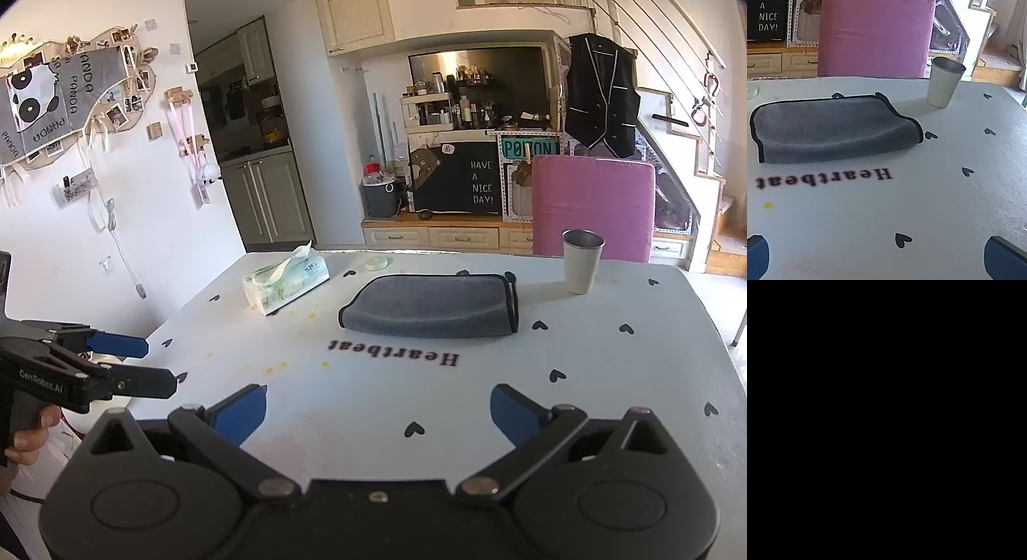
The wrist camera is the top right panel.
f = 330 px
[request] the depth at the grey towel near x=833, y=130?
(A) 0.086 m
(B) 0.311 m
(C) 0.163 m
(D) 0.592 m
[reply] (D) 0.592 m
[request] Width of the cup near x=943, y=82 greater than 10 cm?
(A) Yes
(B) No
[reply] (B) No
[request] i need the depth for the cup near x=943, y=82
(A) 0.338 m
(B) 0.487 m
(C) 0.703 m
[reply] (C) 0.703 m
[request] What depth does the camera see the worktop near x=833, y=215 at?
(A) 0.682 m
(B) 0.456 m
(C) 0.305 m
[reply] (B) 0.456 m
